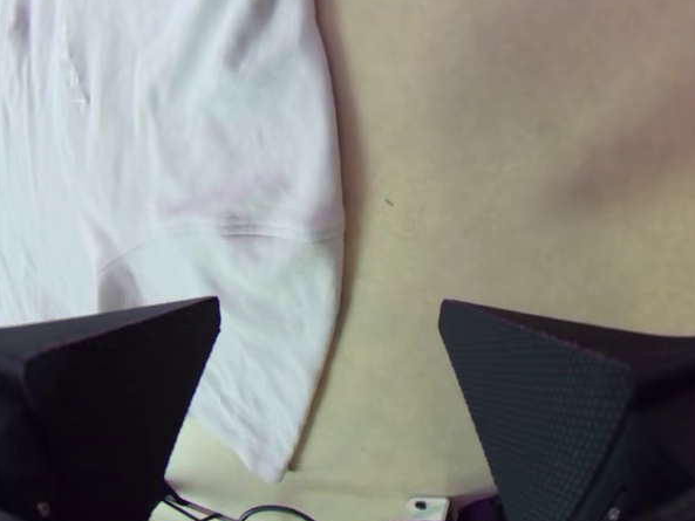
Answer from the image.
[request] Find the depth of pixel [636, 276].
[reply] Looks like 12.4 centimeters.
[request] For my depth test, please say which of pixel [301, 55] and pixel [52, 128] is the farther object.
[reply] I'd go with pixel [52, 128].
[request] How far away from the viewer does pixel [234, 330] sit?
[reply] 19.9 centimeters from the camera.
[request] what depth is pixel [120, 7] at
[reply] Somewhere near 14.6 centimeters.
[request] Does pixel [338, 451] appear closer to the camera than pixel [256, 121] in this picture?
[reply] no
